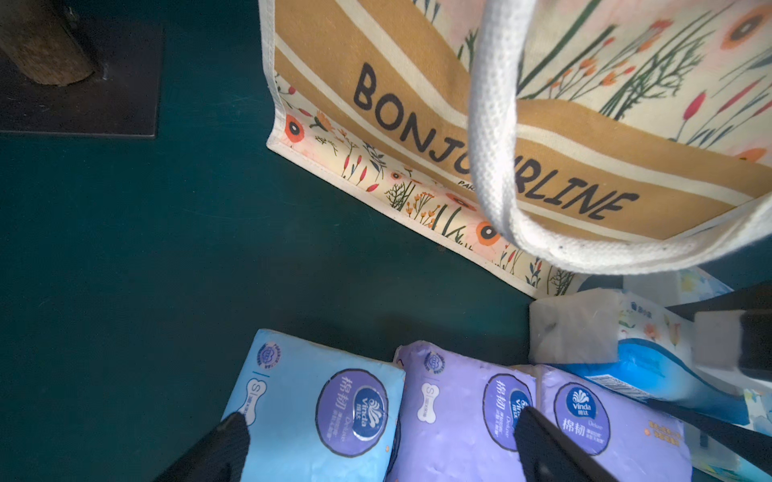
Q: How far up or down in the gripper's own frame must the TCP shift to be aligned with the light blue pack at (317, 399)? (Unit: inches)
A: 2.1 in down.
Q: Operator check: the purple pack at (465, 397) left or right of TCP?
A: Right.
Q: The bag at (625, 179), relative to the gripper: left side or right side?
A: Right.
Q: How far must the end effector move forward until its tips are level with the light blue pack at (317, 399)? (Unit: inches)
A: 1.6 in.
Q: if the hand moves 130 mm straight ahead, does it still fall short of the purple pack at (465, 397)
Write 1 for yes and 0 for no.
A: 0
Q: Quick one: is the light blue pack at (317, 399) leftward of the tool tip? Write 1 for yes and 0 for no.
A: 1
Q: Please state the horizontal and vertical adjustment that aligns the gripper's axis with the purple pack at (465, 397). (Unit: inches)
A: 2.1 in right, 2.9 in down.
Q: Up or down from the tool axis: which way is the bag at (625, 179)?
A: Up.
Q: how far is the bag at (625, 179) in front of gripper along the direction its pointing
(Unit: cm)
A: 10.0 cm.
